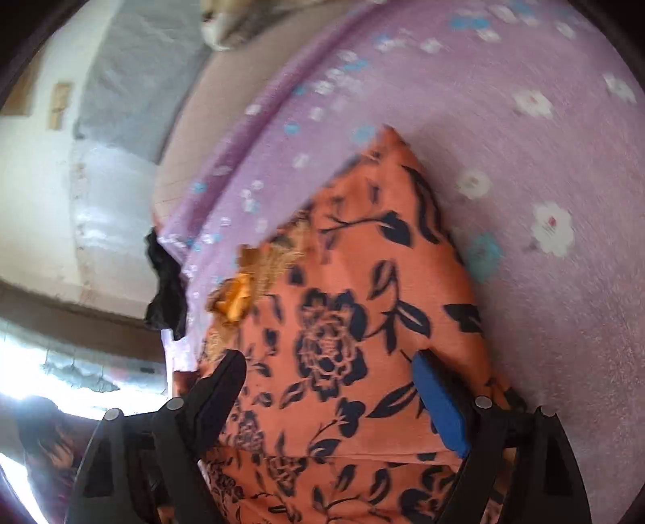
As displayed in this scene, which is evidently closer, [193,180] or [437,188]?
[437,188]

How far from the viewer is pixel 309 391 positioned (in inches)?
6.22

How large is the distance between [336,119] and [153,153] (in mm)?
540

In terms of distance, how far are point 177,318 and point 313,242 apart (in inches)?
27.65

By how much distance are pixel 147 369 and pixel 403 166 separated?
4.429 feet

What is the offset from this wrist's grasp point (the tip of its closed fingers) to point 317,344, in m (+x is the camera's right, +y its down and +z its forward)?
(-0.005, 0.006, 0.031)

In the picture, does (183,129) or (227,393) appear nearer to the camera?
(227,393)

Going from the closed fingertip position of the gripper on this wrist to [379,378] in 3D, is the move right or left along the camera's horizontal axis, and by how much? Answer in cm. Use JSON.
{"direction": "right", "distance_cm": 2.8}

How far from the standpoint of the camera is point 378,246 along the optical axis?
5.23 inches

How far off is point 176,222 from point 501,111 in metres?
0.56

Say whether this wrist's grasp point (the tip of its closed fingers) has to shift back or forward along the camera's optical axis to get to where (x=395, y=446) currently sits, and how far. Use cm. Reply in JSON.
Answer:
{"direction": "back", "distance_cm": 3.2}

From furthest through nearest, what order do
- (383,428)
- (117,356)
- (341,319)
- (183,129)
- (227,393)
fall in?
1. (117,356)
2. (183,129)
3. (341,319)
4. (383,428)
5. (227,393)

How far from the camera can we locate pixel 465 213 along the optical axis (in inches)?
4.24

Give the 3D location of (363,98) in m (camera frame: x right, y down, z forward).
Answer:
(0.035, -0.159, 0.173)

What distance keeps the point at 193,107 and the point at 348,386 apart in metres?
0.47

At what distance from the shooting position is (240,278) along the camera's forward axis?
296 millimetres

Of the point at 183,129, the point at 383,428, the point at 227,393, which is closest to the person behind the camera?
the point at 227,393

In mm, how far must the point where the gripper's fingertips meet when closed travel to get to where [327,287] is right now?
46

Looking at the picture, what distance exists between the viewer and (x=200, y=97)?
29.5cm

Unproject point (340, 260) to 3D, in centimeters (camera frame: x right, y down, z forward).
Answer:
(1.1, -1.3, 15.6)

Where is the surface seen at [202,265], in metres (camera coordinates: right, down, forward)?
(-0.278, -0.035, 0.528)

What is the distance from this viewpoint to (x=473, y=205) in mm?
104

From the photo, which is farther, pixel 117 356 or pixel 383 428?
pixel 117 356

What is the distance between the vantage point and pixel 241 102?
283mm

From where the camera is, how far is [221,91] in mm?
278

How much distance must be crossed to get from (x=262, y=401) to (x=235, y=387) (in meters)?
0.13

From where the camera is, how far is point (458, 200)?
111 mm
